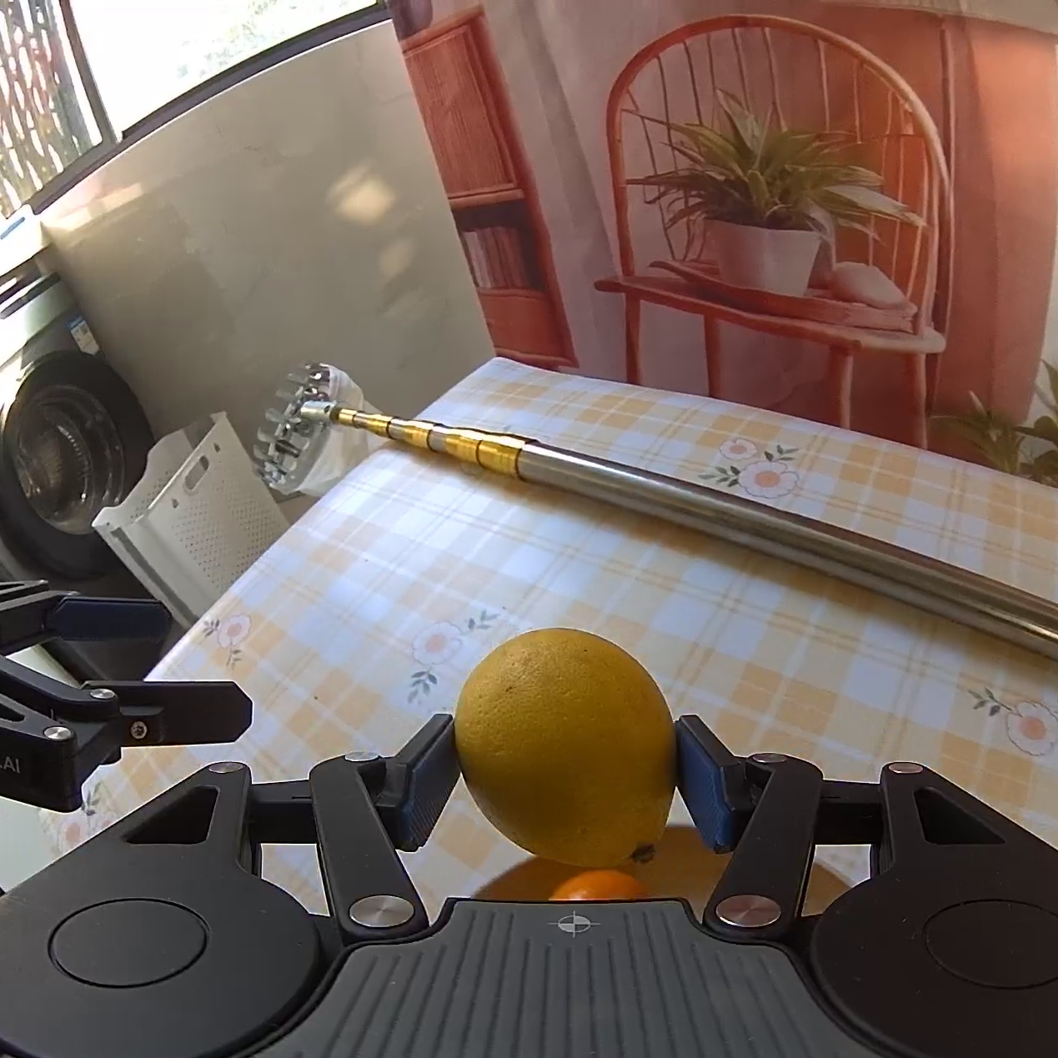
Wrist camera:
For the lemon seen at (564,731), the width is 45 millimetres.
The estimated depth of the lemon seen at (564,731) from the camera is 118 millimetres.
